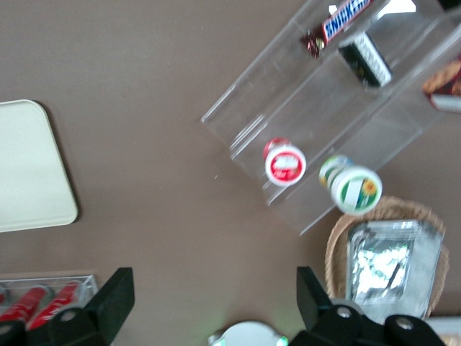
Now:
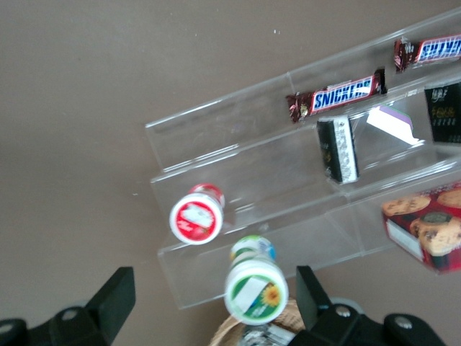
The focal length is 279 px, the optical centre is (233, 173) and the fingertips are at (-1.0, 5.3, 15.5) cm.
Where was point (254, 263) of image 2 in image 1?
[346, 172]
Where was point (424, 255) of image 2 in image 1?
out of view
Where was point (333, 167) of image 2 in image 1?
[368, 78]
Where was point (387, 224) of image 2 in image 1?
[431, 100]
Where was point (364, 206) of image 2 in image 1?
[405, 95]
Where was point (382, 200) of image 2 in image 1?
[418, 83]
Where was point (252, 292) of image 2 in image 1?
[355, 191]
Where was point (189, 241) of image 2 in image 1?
[287, 183]
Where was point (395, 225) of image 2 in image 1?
[439, 97]
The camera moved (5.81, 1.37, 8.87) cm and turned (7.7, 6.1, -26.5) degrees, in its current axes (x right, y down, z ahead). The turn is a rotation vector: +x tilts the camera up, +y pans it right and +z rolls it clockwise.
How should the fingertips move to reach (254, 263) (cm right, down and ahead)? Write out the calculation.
Match in image 1: (346, 172)
Lens distortion: small
With the camera's turn undone = (346, 172) rotated by (-7.7, -6.1, 26.5) degrees = (296, 251)
Disparity in x = 296 - 254 = 42 px
Pixels from centre = 296 - 233 = 63 px
Depth = (focal length * move right - pixels from centre * move ahead) / disparity = (279 * 5.81 - 63 * 8.87) / 42 = (1620.99 - 558.81) / 42 = 1062.18 / 42 = 25.3 cm
Right of the camera = (x - centre x) * depth / focal length = (254 - 233) * 25.3 / 279 = 1.9 cm
Down from the camera = (y - centre y) * depth / focal length = (263 - 173) * 25.3 / 279 = 8.2 cm
Offset = (right, down, depth) - fingertips = (1.9, 8.2, 25.3) - (-1.0, 5.3, 15.5) = (2.9, 2.9, 9.8) cm
Between the fingers? no
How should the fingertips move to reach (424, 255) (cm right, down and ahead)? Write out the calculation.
Match in image 1: out of view, so can't triangulate
Depth ~ 24.1 cm
Right of the camera ~ 16.7 cm
Down from the camera ~ 7.2 cm
Offset = (right, down, depth) - fingertips = (16.7, 7.2, 24.1) - (-1.0, 5.3, 15.5) = (17.7, 1.9, 8.6) cm
Between the fingers? no
